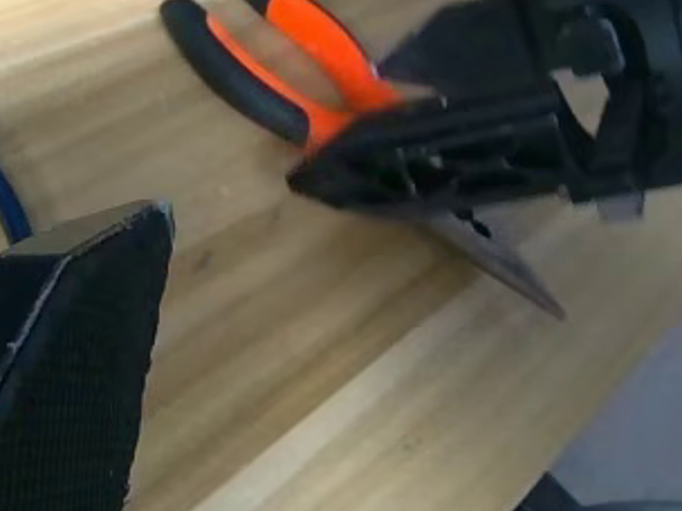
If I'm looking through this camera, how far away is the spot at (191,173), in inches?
10.7in
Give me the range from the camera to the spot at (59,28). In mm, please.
286mm
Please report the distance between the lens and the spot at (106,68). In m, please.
0.284m
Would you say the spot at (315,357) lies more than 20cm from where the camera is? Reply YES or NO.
YES
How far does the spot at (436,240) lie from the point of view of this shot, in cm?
29.1cm
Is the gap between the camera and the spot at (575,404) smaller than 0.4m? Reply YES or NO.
YES
